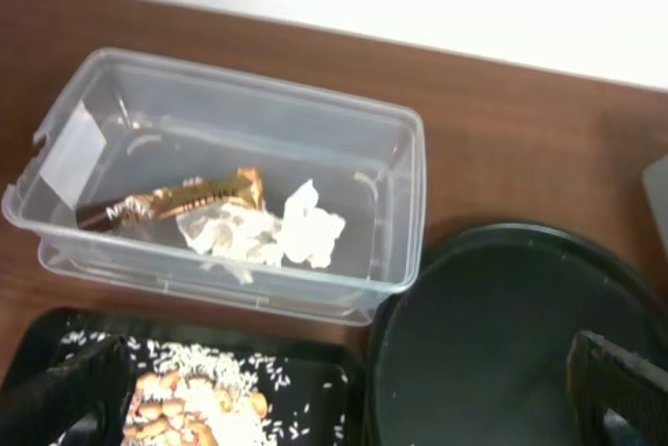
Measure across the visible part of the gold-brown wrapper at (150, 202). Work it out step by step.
Real size ≈ 16.3 cm
Opposite edges: (77, 212), (262, 187)
Size in pixels = √((262 − 77)² + (212 − 187)²) = 187 px
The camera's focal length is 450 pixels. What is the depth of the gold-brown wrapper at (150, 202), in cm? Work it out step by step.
Distance from the camera = focal length × real size ÷ size in pixels = 450 × 16.3 ÷ 187 = 39.2 cm
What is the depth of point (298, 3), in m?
0.60
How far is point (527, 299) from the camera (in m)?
0.47
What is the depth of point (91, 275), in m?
0.40
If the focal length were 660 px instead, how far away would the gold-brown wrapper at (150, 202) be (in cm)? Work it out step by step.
Distance from the camera = focal length × real size ÷ size in pixels = 660 × 16.3 ÷ 187 = 57.5 cm
